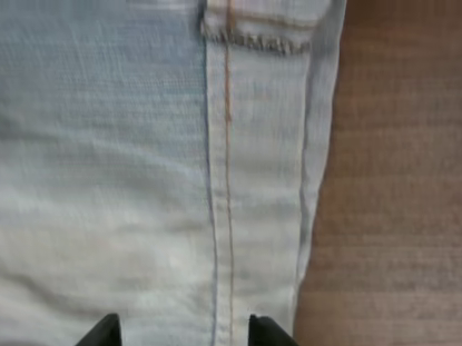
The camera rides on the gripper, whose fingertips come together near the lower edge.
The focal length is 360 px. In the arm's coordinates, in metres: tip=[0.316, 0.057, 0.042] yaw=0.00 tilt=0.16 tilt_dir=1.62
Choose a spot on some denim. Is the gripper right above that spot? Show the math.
Denim: at (57, 204)
Going straight down, the gripper lands at: (195, 251)
Error right in the image ≈ -0.055 m
Error up in the image ≈ 0.019 m
Image right, in the arm's axes = (cos(yaw), sin(yaw)) = (cos(0.00), sin(0.00)) = (1.000, 0.000)
Image up, in the arm's axes = (-sin(yaw), cos(yaw)) = (0.000, 1.000)
Move = error right · image right + error up · image up = -0.055 · (1.000, 0.000) + 0.019 · (0.000, 1.000) = (-0.055, 0.019) m
Goal = tip + move = (0.316, 0.057) + (-0.055, 0.019) = (0.261, 0.076) m
Distance to move = √((-0.055)² + 0.019²) = 0.058 m
Lined up (within 0.02 m)? 0.058 ≥ 0.02, so no
